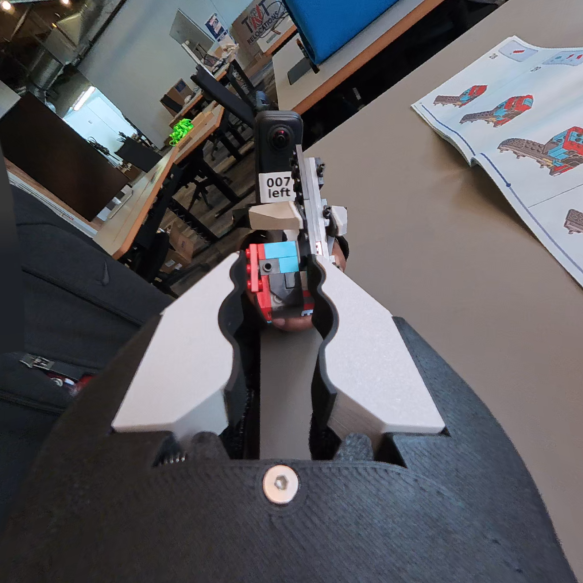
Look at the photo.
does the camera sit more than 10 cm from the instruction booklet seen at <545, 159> Yes
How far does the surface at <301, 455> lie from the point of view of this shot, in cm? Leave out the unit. 24.3
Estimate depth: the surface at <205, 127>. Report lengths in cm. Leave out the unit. 244.3
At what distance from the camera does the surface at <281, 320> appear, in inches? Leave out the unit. 10.4
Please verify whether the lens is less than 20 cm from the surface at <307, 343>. No
